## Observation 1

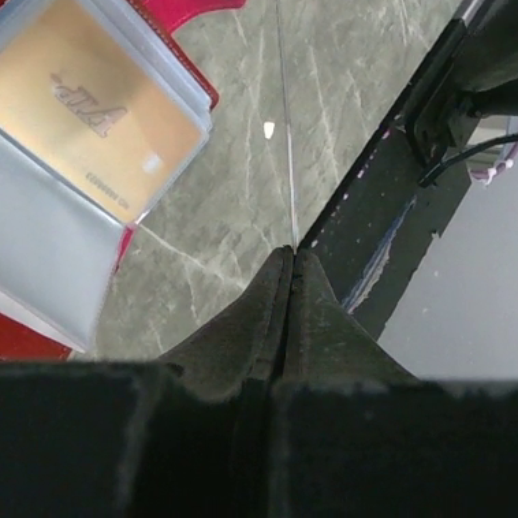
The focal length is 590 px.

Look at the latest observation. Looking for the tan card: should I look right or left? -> Left.
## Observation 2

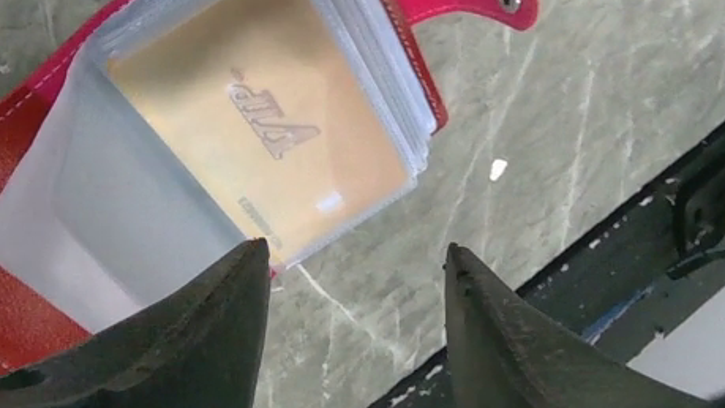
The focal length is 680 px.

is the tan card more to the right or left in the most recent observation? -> Left.
